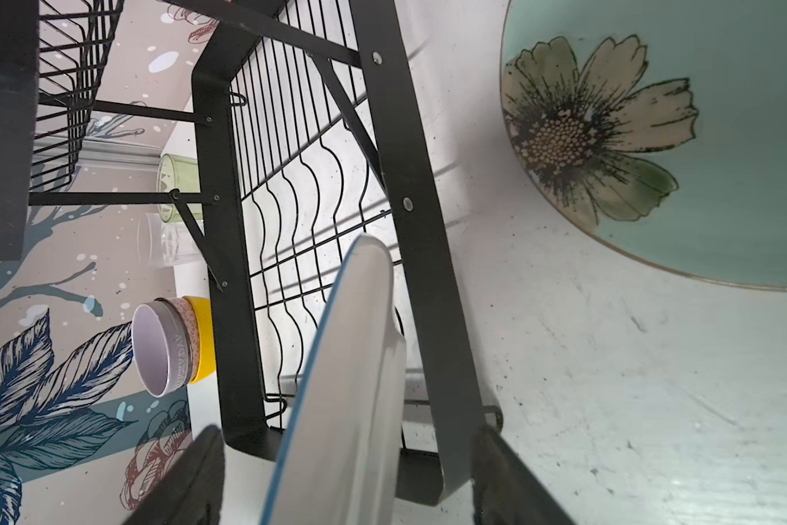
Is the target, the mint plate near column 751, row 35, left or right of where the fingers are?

right

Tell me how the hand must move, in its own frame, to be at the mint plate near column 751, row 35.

right: 0.168 m, then up: 0.081 m, then forward: 0.110 m

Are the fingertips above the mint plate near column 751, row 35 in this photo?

no

